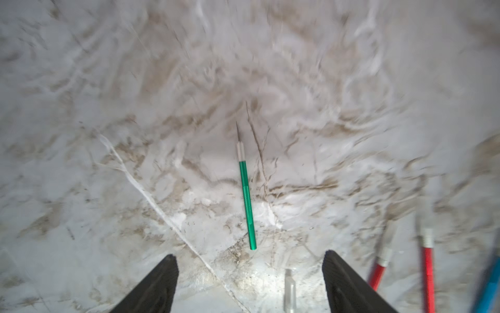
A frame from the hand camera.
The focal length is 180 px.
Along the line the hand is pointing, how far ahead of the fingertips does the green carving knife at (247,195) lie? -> about 0.100 metres
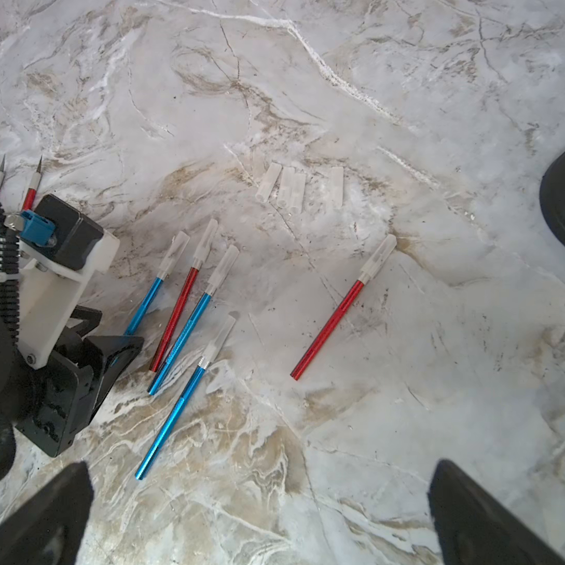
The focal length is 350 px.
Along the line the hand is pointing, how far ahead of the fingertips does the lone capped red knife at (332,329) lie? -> about 0.181 metres
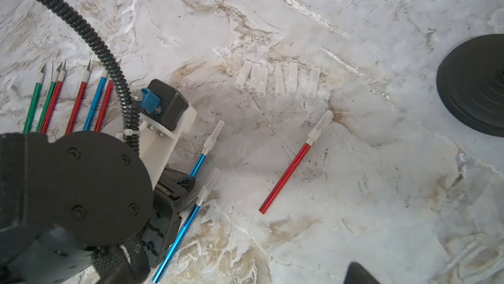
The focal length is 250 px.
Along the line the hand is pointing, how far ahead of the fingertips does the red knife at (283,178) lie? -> about 0.182 metres
